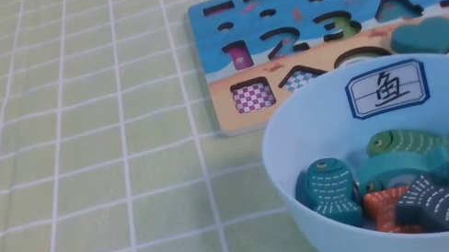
The white label at (397, 85) width, in mm?
24 mm

Which is more close to camera, the board or the light blue bowl?
the light blue bowl

Compute the norm of the vector from the light blue bowl at (329, 120) to the white label at (397, 85). Answer in mm.
37 mm

Tell me the distance between the camera and the white label at (397, 85). Answer in mm.
291 mm

